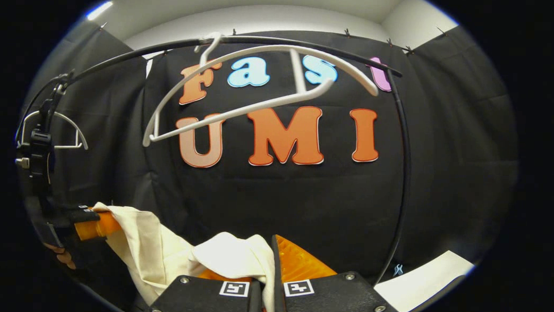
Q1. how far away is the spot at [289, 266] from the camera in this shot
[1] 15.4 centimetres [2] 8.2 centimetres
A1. [2] 8.2 centimetres

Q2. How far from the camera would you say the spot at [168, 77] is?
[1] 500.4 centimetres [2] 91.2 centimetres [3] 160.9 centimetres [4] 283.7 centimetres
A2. [2] 91.2 centimetres

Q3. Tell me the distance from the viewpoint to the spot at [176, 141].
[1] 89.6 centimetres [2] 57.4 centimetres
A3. [1] 89.6 centimetres

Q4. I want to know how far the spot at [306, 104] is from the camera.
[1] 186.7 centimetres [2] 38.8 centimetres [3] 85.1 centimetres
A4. [3] 85.1 centimetres

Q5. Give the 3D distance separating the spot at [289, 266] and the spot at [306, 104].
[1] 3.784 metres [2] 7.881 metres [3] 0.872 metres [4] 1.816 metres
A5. [3] 0.872 metres

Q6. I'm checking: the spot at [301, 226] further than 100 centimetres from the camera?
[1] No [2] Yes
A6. [1] No

